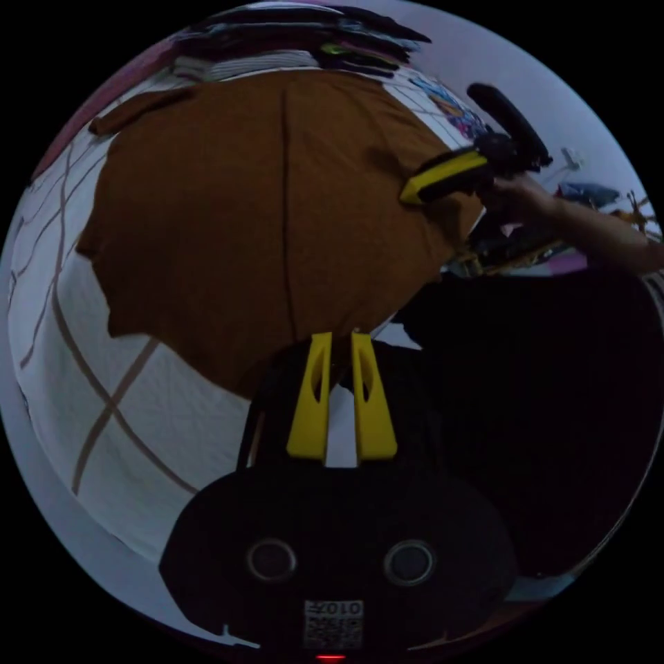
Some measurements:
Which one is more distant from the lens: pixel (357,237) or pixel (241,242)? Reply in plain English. My answer is pixel (357,237).
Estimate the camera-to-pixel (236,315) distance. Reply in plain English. Pixel (236,315) sits about 14.8 cm away.
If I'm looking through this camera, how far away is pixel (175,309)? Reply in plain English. 12.7 cm from the camera.
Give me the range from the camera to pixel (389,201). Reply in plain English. Estimated at 17.2 cm.
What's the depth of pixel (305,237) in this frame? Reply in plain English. About 15.4 cm.
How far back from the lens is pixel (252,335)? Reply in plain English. It's roughly 15.6 cm from the lens.
